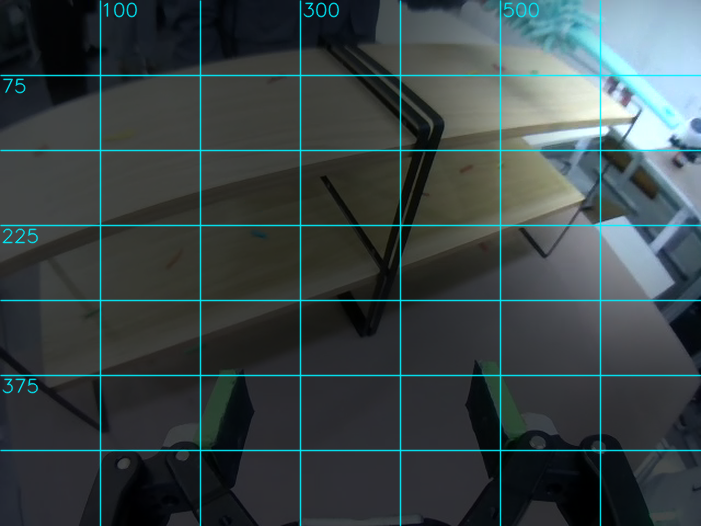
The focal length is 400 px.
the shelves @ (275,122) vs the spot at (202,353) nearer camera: the shelves @ (275,122)
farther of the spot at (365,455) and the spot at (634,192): the spot at (634,192)
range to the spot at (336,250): 46.6 cm
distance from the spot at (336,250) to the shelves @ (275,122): 19.4 cm
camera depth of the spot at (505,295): 65.5 cm
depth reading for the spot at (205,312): 39.9 cm
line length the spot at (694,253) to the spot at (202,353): 294.9 cm
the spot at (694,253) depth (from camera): 197.8 cm
